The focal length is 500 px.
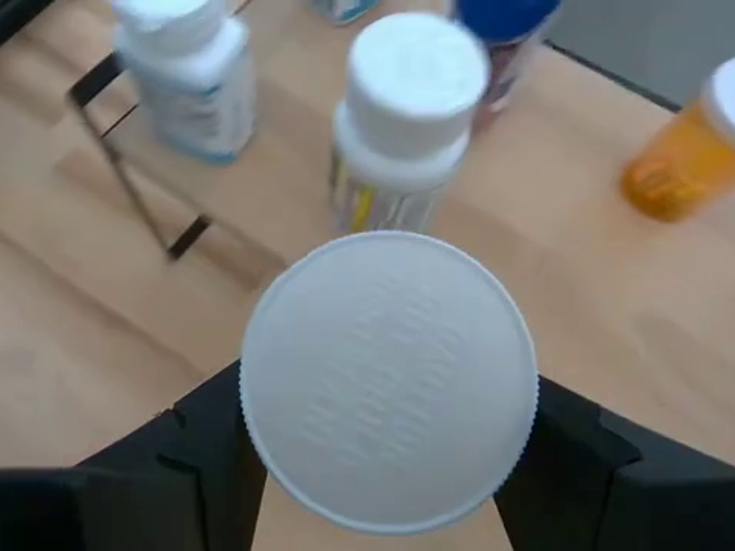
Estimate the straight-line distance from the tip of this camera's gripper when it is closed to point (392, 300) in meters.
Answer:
0.035

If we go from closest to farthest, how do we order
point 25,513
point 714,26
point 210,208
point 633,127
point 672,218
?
point 25,513 → point 210,208 → point 672,218 → point 633,127 → point 714,26

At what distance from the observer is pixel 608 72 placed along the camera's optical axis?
63.75 inches

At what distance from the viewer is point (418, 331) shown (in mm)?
77

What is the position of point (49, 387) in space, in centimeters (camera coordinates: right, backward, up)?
(-22.5, -33.2, -8.0)

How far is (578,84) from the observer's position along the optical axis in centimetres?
28.4

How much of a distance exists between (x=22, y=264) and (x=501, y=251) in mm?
350

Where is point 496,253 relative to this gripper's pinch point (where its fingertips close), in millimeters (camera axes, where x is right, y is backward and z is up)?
(59, -131, 30)

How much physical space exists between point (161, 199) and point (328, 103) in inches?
7.77

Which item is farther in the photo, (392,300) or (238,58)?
(238,58)

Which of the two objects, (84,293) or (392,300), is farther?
(84,293)

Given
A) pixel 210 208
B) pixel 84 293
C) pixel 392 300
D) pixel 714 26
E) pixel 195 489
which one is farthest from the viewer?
pixel 714 26

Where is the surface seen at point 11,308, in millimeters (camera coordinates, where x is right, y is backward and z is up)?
(-266, -348, -24)

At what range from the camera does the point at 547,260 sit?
24.2cm

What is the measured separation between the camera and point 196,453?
0.059 m

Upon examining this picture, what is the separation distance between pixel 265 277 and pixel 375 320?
0.312m

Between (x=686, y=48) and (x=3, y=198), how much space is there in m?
1.991

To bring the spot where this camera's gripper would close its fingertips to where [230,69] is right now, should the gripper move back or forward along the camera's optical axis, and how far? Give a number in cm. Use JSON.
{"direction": "forward", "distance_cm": 8.5}

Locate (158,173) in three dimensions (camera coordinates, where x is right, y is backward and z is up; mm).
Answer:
(-103, -237, 50)

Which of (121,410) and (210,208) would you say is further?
(121,410)

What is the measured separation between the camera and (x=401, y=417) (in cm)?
7.3

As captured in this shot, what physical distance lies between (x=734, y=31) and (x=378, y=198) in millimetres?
2115

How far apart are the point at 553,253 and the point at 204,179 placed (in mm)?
172

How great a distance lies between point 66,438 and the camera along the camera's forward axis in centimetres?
32.2

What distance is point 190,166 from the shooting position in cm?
24.0

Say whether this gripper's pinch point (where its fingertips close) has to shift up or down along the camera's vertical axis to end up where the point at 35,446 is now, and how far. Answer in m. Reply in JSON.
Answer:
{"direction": "down", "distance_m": 0.097}

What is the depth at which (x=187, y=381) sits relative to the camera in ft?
1.131
